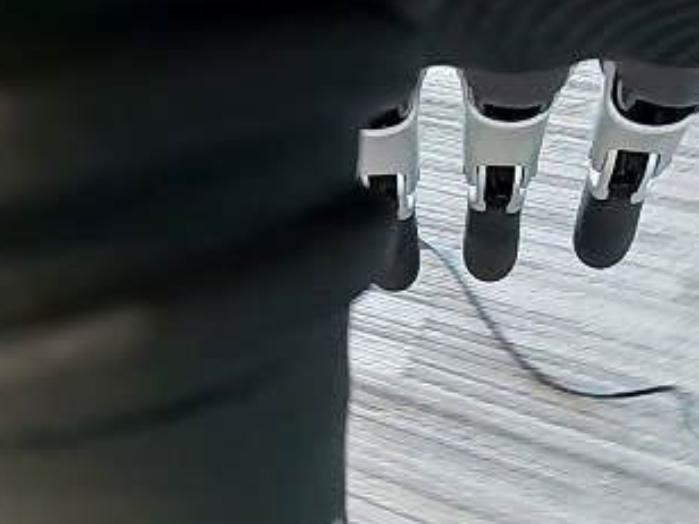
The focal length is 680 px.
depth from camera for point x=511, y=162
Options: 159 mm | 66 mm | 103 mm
159 mm

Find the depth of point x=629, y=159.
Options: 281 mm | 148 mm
148 mm

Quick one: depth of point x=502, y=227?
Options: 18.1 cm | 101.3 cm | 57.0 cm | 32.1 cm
18.1 cm

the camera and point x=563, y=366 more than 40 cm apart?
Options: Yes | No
Yes

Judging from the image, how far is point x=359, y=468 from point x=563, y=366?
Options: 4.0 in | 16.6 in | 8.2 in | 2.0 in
8.2 in

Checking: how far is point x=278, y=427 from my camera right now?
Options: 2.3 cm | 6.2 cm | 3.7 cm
6.2 cm

